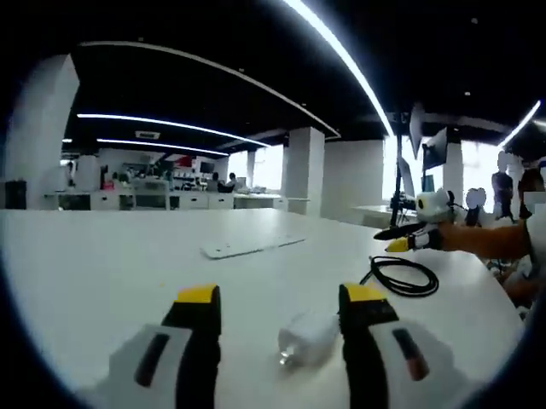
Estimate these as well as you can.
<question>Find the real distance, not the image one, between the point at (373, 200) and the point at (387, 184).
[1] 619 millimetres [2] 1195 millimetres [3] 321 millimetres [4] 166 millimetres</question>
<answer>1</answer>
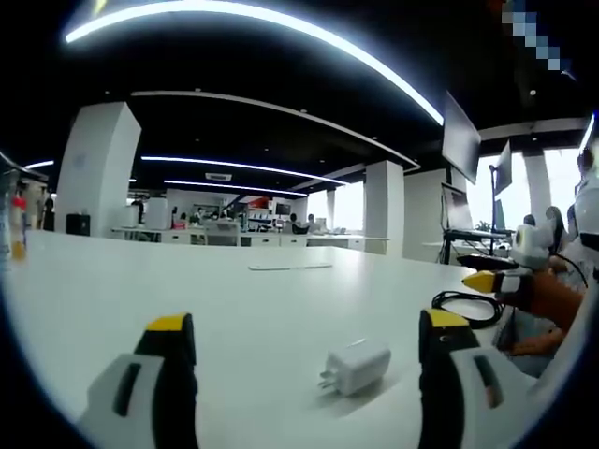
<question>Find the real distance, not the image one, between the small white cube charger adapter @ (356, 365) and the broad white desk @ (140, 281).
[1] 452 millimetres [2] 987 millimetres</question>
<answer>1</answer>
